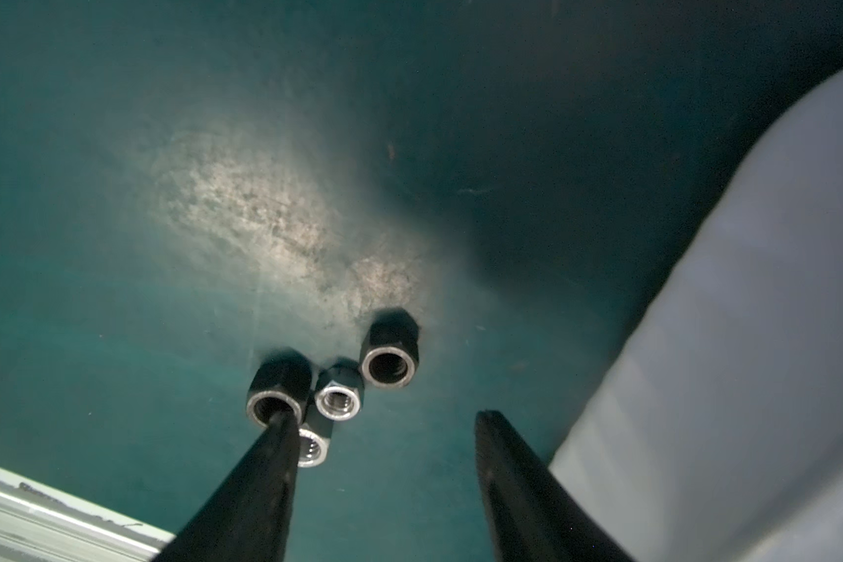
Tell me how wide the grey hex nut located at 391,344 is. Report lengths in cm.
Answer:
about 2.2 centimeters
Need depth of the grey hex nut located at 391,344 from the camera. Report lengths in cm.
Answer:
about 12.1 centimeters
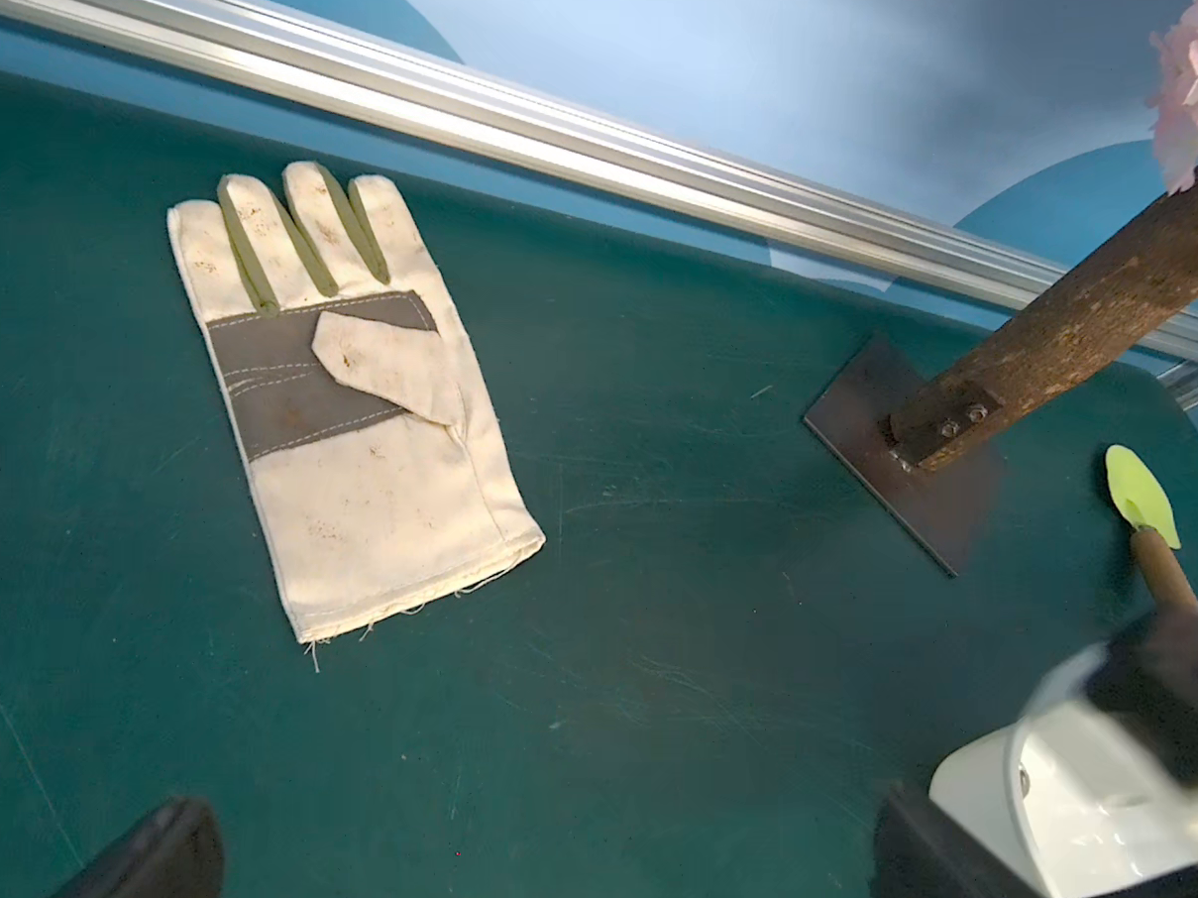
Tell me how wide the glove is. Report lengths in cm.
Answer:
about 12.7 centimeters
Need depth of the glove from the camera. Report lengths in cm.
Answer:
about 31.7 centimeters
